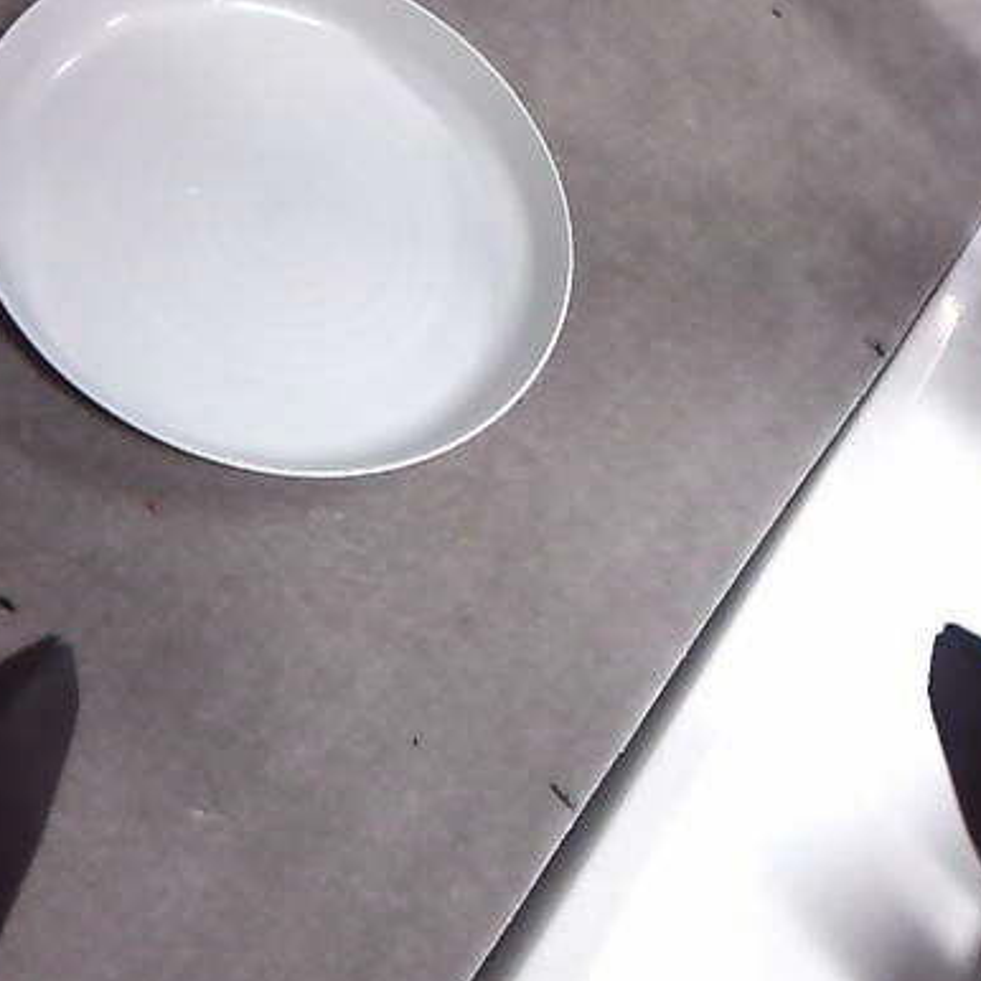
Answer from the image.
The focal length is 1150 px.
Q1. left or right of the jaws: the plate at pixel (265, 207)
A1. left

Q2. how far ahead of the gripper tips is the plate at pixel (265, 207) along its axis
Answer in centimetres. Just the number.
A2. 25.7

